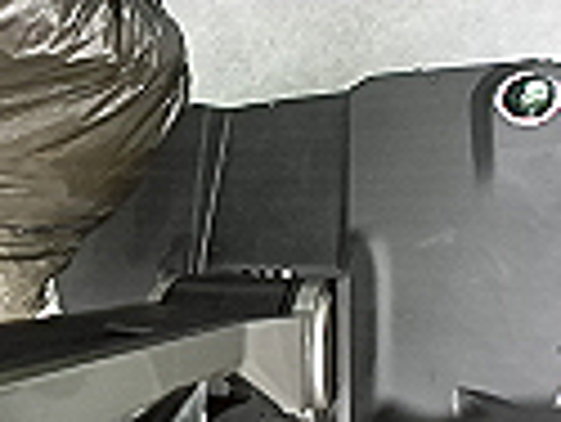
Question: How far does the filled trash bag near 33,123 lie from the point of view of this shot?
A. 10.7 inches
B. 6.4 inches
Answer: A

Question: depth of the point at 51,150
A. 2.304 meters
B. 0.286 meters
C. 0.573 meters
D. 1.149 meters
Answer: B

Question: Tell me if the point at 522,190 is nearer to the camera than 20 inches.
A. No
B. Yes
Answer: B

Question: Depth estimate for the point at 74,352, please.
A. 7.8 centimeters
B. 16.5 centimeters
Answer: B

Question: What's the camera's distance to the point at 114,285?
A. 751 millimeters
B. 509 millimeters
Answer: B

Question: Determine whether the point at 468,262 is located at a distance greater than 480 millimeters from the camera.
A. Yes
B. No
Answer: B

